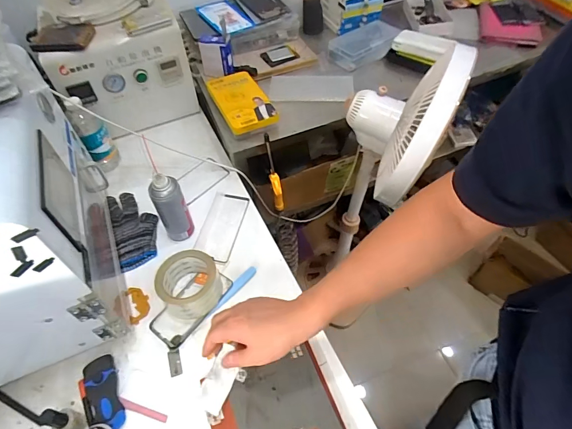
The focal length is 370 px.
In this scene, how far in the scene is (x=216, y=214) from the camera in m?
0.718

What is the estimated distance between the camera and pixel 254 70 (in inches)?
33.43

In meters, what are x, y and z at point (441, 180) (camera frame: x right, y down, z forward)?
(0.172, -0.040, 0.421)

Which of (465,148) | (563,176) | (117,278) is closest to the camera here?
(563,176)

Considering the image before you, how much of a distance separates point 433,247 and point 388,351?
0.917 m

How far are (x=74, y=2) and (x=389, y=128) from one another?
0.695 meters

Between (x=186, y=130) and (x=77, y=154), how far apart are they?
273 millimetres

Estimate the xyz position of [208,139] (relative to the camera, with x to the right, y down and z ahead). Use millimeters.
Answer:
(-182, -178, 835)

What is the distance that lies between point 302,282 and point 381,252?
3.270ft

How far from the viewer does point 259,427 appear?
504 mm

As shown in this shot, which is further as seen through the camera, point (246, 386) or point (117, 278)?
point (117, 278)

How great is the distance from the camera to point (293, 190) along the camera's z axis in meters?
0.913

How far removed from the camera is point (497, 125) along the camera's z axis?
30.5 cm

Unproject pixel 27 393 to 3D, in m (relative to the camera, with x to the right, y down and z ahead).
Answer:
(-0.380, 0.260, 0.527)

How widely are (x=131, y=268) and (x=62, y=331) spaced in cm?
17.2

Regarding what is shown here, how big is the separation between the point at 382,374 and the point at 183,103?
3.266 ft

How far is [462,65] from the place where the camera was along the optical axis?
1.963 ft

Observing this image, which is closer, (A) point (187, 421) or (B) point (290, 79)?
(A) point (187, 421)

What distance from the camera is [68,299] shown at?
17.23 inches

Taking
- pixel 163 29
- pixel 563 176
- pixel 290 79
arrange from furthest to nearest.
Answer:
pixel 290 79
pixel 163 29
pixel 563 176

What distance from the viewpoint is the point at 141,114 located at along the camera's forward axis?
0.817m

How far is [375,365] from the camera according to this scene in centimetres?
120.6

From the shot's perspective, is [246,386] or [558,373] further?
[246,386]
